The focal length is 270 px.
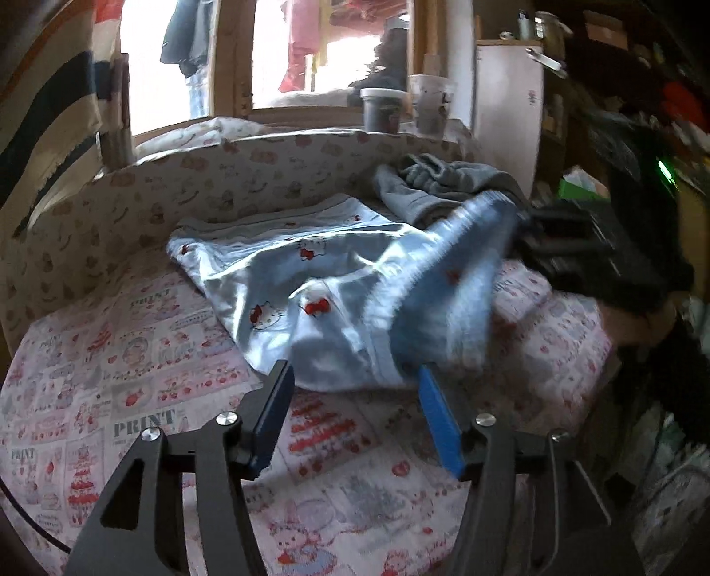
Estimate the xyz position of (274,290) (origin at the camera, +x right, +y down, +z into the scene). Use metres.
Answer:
(-0.066, -0.004, 0.220)

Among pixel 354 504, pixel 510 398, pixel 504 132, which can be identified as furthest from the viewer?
pixel 504 132

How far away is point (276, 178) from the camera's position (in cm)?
42.9

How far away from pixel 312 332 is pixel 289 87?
1.038 metres

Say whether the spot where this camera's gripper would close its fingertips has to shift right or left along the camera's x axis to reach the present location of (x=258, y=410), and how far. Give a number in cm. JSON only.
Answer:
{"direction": "left", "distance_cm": 3.1}

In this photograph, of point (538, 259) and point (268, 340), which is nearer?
point (538, 259)

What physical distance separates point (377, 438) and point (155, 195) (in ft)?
1.465

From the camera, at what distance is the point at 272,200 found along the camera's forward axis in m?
0.448

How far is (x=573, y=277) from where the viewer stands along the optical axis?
0.368 ft

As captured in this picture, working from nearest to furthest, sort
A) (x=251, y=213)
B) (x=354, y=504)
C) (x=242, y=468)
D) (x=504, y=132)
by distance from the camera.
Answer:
1. (x=242, y=468)
2. (x=354, y=504)
3. (x=251, y=213)
4. (x=504, y=132)

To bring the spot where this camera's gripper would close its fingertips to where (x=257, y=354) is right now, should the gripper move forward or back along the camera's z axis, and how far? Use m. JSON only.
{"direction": "forward", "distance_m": 0.039}

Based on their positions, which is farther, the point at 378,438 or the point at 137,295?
the point at 137,295

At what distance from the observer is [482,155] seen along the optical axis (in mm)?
595

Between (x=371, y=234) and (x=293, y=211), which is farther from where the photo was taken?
(x=293, y=211)

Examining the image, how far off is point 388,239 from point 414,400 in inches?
7.66

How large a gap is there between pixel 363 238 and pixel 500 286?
16.4 centimetres

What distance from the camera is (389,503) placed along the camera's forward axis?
0.108m

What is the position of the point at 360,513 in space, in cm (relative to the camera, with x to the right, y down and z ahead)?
(0.4, 10.7, 10.3)

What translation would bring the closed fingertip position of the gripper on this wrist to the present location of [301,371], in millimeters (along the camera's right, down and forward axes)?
(-29, 8, 18)

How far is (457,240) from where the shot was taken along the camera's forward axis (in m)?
0.131

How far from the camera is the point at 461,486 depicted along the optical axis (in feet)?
0.372

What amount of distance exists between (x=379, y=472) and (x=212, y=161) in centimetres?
45.4

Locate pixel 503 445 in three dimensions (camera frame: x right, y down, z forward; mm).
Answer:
(43, 42, 60)

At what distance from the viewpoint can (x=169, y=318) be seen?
210 mm

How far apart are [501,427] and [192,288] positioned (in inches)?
11.35

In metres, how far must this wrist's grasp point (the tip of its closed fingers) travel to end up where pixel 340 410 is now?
0.039

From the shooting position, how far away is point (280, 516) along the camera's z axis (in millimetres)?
97
